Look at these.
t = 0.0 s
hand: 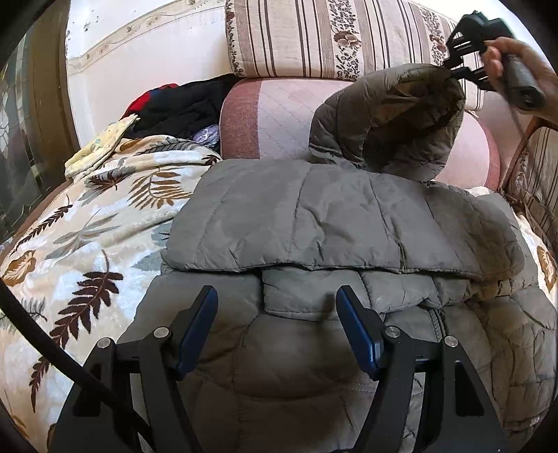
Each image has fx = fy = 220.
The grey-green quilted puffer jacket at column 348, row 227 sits 15.3 cm from the camera.
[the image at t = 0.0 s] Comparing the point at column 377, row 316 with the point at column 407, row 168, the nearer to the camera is the point at column 377, row 316.
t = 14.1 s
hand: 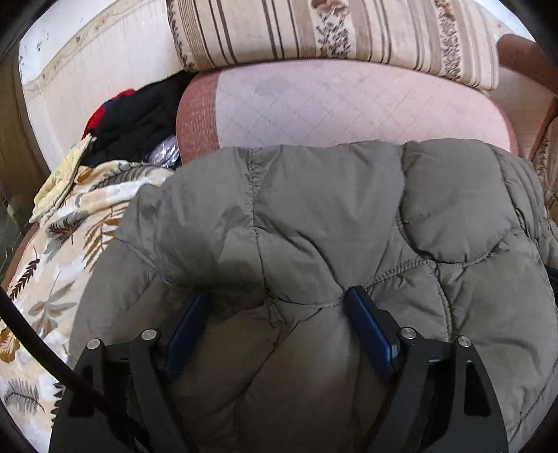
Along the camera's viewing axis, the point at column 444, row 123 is 25.2 cm out.
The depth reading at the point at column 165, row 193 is 12.7 cm.
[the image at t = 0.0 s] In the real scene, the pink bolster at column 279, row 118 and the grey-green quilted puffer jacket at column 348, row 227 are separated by 33.7 cm, point to point.
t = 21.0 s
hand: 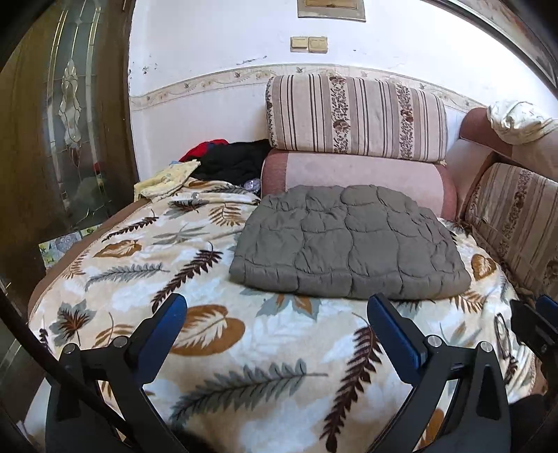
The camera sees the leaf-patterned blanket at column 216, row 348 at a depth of 29.1 cm.
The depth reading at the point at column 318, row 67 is 75.7 cm.
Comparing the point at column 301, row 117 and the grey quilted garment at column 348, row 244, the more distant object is the point at column 301, row 117.
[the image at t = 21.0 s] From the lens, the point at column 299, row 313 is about 36.9 cm away.
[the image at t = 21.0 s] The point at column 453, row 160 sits 72.5 cm from the camera.
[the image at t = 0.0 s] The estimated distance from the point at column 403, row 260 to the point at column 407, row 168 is 26.0 cm.
